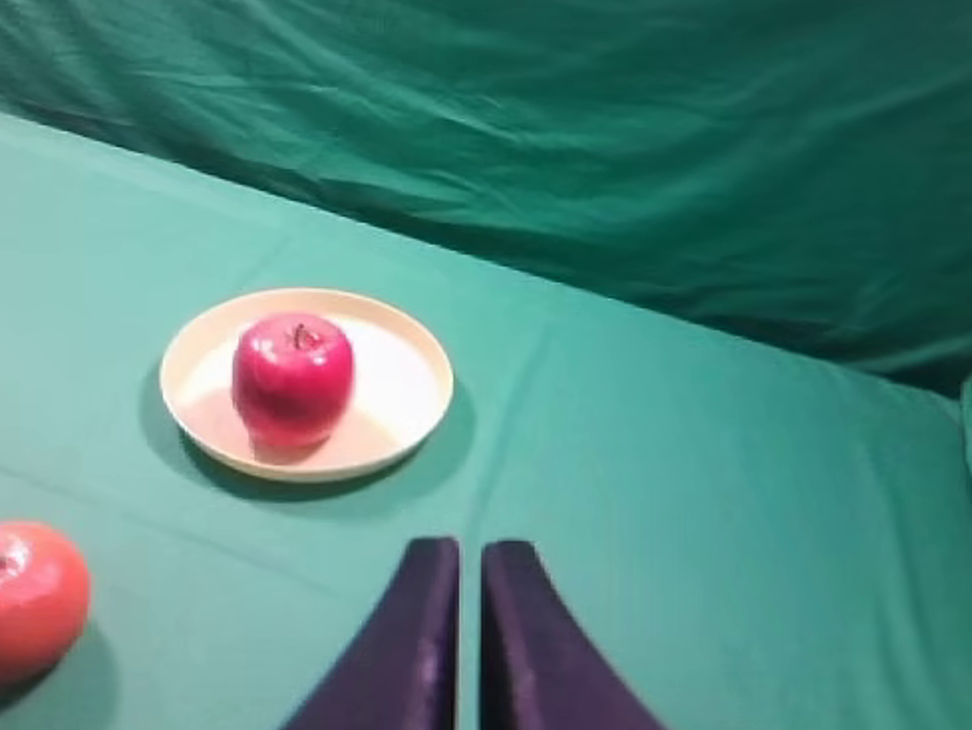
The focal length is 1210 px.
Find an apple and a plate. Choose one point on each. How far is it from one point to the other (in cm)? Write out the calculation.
Apple: at (295, 359), depth ~ 57.6 cm
Plate: at (406, 378), depth ~ 66.2 cm
Difference in the image plane ~ 5.1 cm
Depth difference = 66.2 - 57.6 = 8.6 cm
Total distance = sqrt(difference in the image plane**2 + depth difference**2) = sqrt(5.1**2 + 8.6**2) = 10.0 cm
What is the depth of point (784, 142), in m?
0.67
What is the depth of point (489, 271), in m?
0.77
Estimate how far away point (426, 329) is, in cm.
71.2
